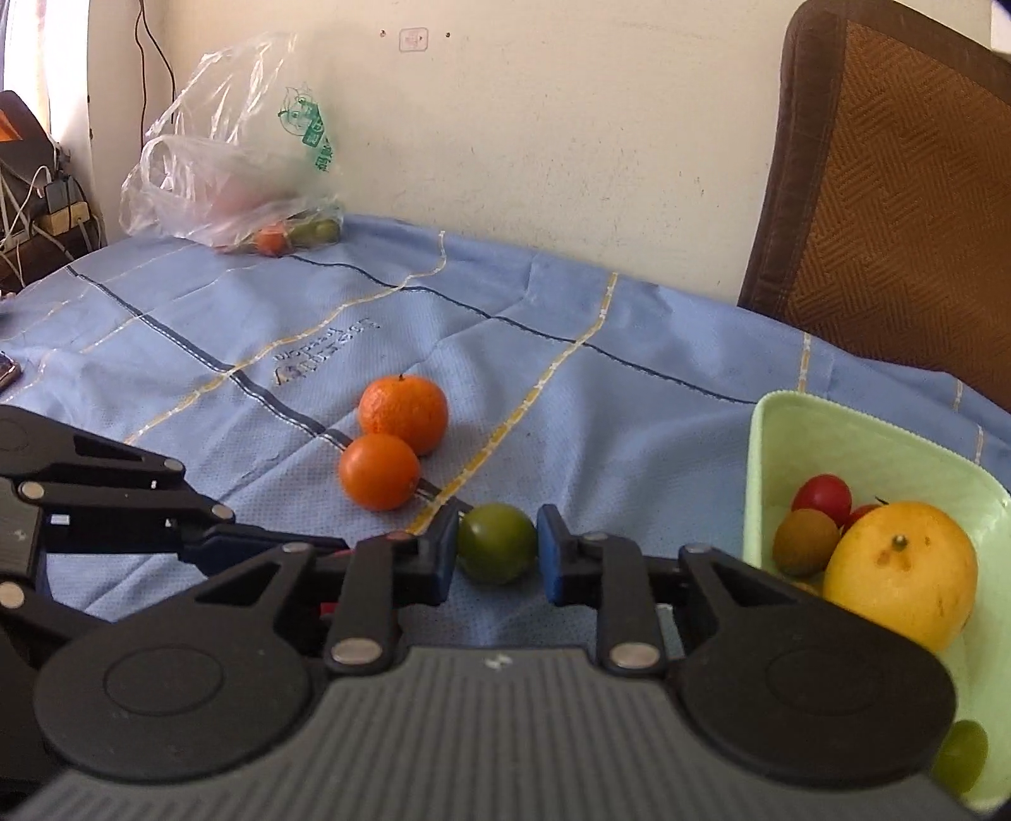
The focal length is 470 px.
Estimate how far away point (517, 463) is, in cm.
20.8
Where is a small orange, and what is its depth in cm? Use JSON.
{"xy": [377, 468], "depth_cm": 17.0}
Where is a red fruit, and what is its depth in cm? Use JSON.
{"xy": [826, 494], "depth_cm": 16.2}
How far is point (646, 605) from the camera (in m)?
0.071
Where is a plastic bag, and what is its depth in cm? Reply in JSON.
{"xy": [237, 158], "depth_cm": 38.8}
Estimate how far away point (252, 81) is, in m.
0.382
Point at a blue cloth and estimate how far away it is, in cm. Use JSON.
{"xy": [233, 366], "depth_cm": 25.4}
